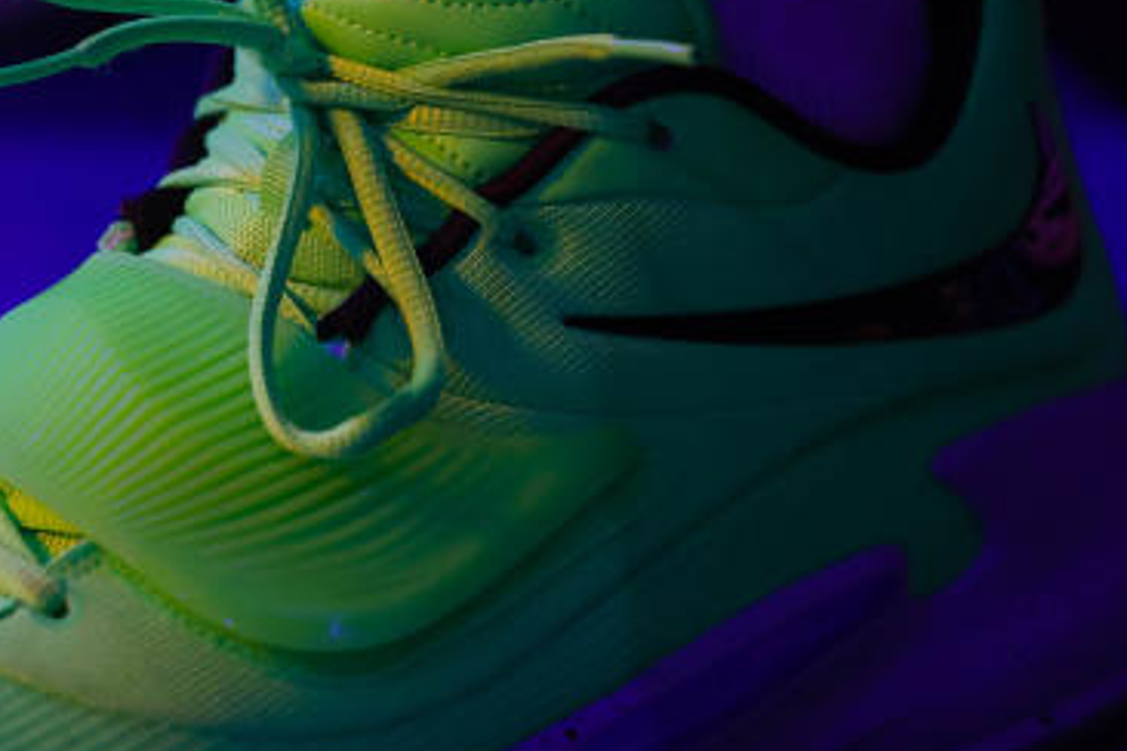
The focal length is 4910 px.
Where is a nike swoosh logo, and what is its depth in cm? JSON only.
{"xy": [906, 303], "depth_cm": 79.4}
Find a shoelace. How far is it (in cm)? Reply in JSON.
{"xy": [312, 109], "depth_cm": 76.5}
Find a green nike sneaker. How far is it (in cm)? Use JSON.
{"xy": [343, 515], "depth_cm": 74.8}
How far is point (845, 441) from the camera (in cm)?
78.9
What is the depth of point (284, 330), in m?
0.75
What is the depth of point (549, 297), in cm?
76.2
